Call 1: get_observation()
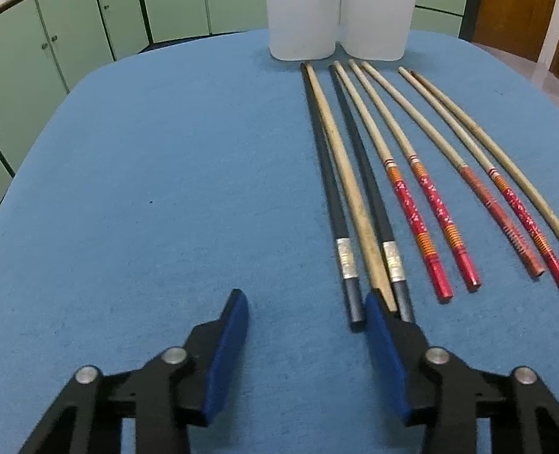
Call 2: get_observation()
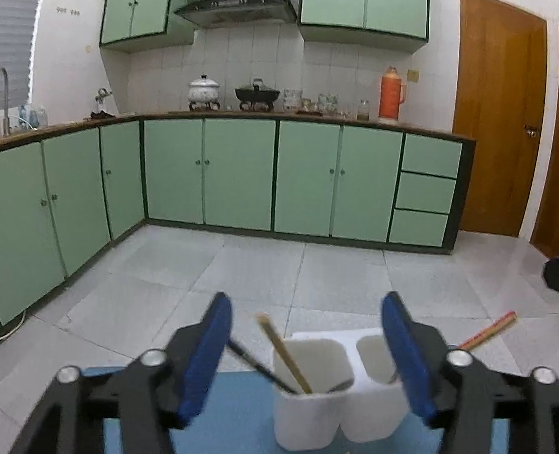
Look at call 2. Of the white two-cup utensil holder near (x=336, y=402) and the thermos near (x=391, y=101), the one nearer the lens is the white two-cup utensil holder.
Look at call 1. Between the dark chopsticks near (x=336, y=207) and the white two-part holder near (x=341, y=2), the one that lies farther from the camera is the white two-part holder.
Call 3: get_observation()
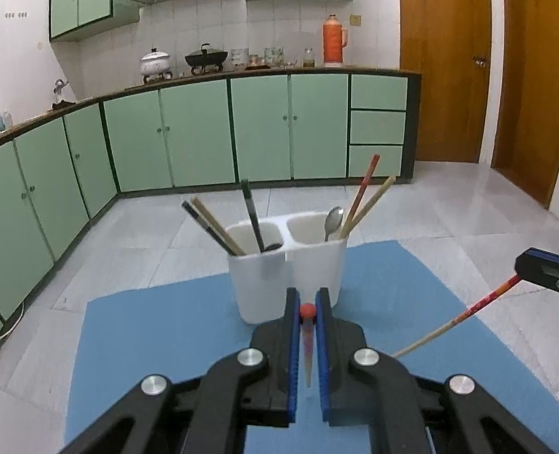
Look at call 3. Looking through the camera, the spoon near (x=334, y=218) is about 39.8 centimetres away.
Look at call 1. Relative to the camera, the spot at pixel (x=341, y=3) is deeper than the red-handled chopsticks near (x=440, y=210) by 8.6 centimetres.
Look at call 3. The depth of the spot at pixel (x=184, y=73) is 213.9 centimetres.
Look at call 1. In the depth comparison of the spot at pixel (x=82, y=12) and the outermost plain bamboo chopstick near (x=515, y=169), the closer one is the outermost plain bamboo chopstick near (x=515, y=169).
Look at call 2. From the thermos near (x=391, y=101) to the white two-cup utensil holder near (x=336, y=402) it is 172.2 centimetres.
